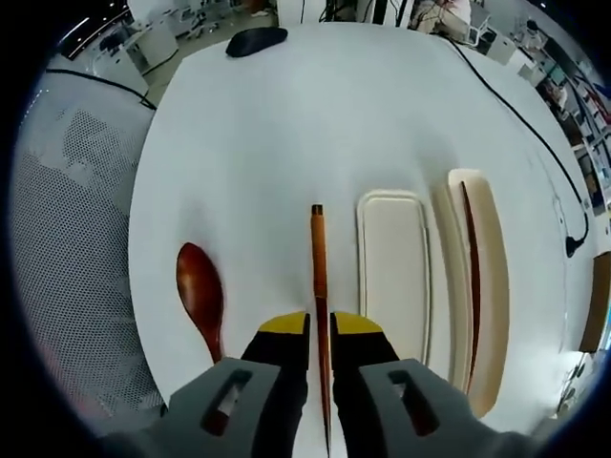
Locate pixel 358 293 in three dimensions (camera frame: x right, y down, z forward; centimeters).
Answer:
(2.9, 4.8, 12.9)

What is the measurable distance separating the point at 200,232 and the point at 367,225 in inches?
5.05

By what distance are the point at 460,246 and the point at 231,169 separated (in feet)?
0.621

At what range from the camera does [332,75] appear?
0.621 ft

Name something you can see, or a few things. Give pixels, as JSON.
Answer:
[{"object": "dark mouse", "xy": [256, 40]}]

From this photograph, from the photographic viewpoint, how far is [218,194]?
150mm

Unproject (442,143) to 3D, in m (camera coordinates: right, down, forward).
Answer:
(0.127, -0.079, 0.162)

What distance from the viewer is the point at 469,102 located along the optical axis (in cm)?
18.6

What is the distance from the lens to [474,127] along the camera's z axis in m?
0.172

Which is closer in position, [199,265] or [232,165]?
[199,265]

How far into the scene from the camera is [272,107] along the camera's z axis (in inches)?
6.88

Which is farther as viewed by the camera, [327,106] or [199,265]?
[327,106]

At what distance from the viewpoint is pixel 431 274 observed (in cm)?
12.9

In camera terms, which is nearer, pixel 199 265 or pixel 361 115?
pixel 199 265

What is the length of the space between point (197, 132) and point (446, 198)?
241 millimetres

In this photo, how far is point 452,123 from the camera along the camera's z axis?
17.1 cm

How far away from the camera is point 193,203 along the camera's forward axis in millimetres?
148

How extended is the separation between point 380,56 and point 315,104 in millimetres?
159
